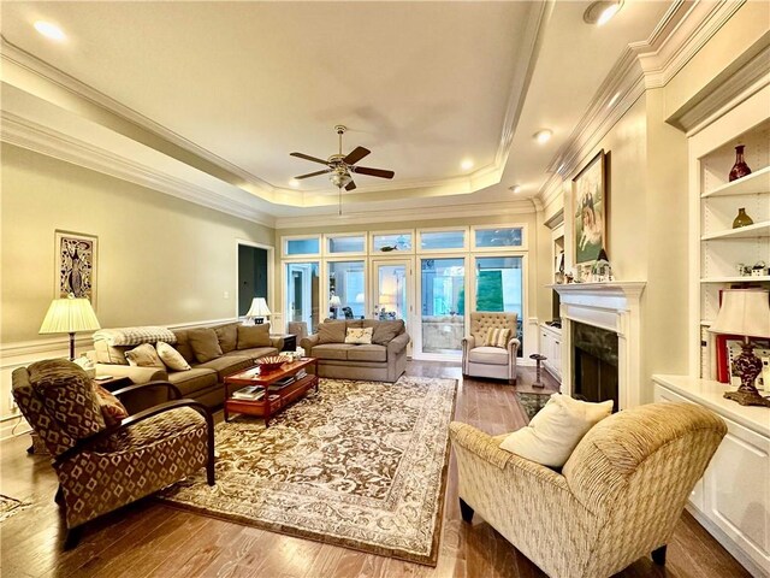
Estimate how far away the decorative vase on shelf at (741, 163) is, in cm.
184.0
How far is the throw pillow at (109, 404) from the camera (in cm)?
197.6
